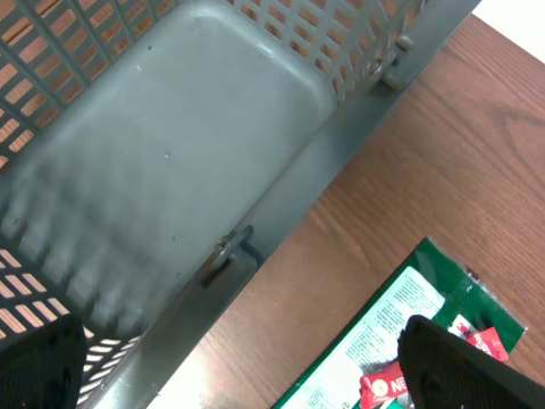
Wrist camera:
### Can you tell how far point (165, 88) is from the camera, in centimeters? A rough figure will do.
Roughly 43 cm from the viewpoint.

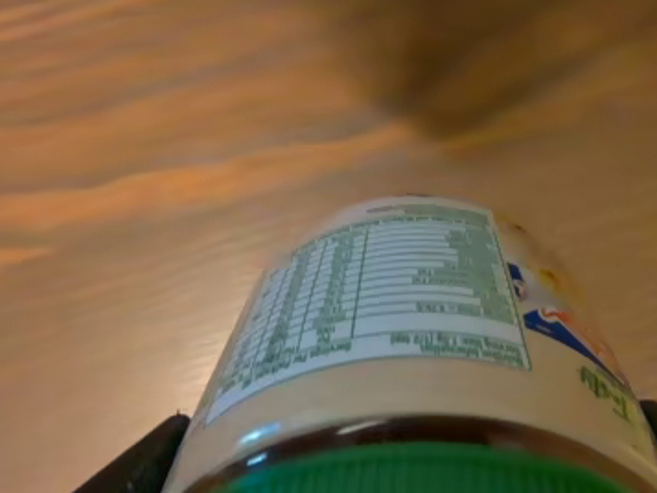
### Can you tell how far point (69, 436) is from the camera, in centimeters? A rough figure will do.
Roughly 26 cm from the viewpoint.

